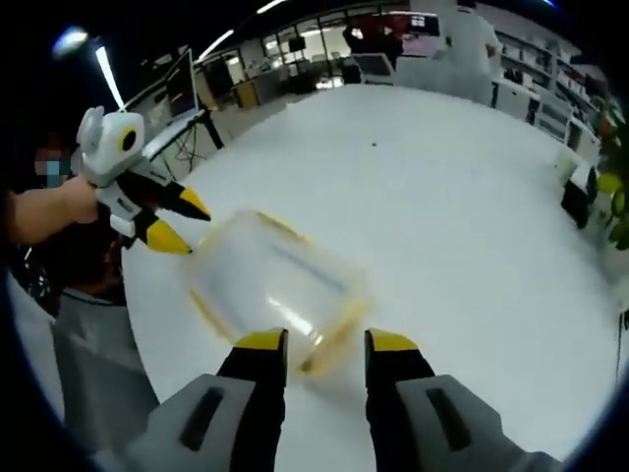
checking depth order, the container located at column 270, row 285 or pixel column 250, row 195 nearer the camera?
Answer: the container located at column 270, row 285
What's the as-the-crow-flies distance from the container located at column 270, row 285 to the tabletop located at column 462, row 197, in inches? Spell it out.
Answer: twelve inches
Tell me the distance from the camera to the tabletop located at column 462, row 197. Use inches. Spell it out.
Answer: ten inches
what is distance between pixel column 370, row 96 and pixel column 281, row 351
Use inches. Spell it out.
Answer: thirty-two inches
